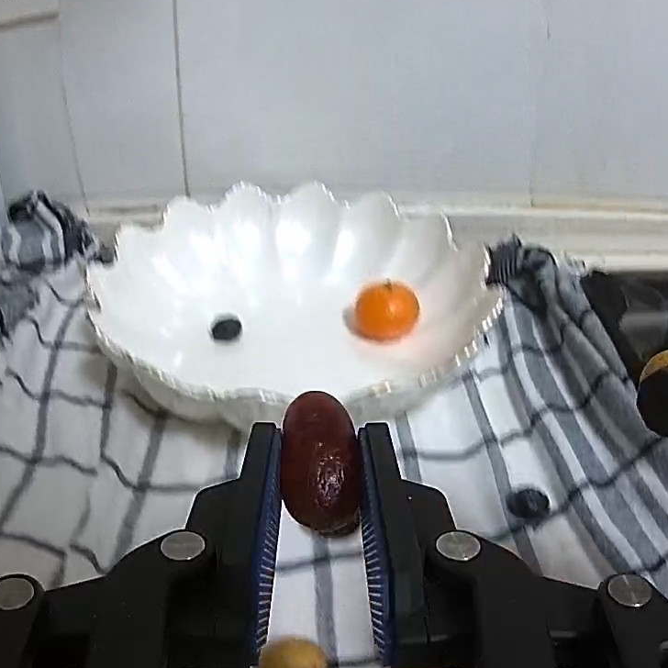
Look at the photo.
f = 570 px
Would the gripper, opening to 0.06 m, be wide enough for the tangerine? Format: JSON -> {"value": true}
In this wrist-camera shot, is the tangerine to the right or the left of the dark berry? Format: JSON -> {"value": "left"}
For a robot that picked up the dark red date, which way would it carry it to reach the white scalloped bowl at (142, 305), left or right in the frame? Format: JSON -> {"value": "left"}
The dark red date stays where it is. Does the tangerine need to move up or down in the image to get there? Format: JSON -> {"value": "down"}
